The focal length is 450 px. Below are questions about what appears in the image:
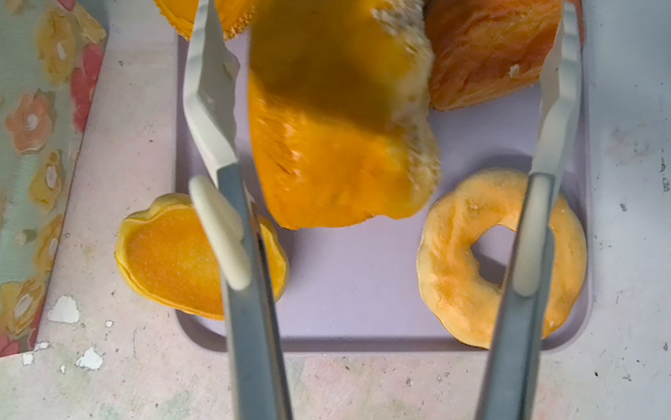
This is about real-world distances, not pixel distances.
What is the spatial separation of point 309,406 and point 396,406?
57 millimetres

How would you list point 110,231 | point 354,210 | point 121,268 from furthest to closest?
point 110,231, point 121,268, point 354,210

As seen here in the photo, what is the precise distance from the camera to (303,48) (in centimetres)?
21.1

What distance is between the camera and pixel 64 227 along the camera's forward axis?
1.070ft

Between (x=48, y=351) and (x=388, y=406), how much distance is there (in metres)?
0.229

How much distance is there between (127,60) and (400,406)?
28.8 centimetres

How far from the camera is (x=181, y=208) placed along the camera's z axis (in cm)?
25.7

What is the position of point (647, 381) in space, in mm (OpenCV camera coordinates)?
(207, 106, 278)

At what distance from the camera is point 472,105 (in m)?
0.302

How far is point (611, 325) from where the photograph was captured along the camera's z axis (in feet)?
0.934

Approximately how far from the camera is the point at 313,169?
21.2 centimetres

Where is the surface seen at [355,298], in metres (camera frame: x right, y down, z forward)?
(0.015, 0.056, 0.298)

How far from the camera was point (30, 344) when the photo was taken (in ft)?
1.022

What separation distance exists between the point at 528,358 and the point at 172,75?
31.2 centimetres

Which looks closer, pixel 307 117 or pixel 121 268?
pixel 307 117

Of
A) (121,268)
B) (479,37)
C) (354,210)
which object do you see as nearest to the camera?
(354,210)

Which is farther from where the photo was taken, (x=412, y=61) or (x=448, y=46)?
(x=448, y=46)

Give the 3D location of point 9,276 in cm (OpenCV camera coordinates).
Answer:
(-18.9, 3.8, 28.2)

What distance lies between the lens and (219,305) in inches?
10.43

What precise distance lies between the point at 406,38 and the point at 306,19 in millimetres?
47

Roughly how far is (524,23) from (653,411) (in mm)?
248

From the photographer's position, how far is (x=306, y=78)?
205mm

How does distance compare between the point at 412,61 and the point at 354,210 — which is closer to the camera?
the point at 412,61
